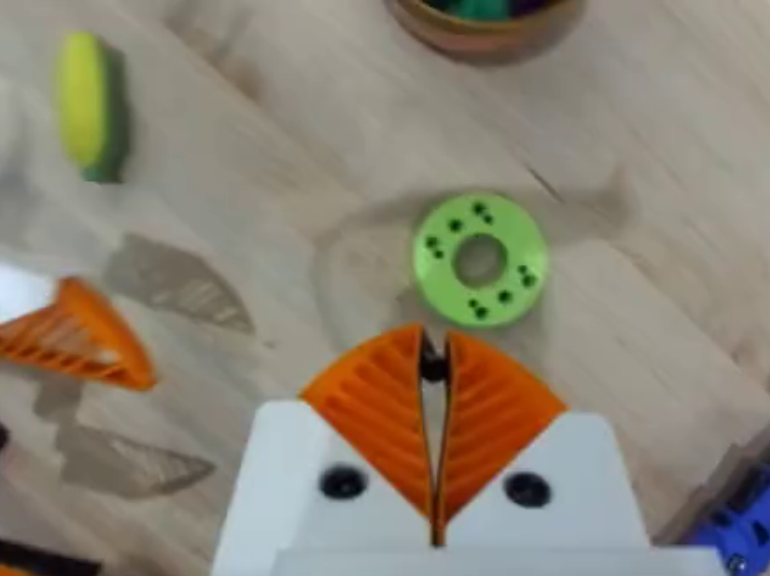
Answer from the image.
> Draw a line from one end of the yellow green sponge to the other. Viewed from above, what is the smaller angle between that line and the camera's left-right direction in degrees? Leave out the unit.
89
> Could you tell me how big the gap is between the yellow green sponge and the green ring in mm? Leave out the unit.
195
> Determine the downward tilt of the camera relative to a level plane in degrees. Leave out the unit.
82
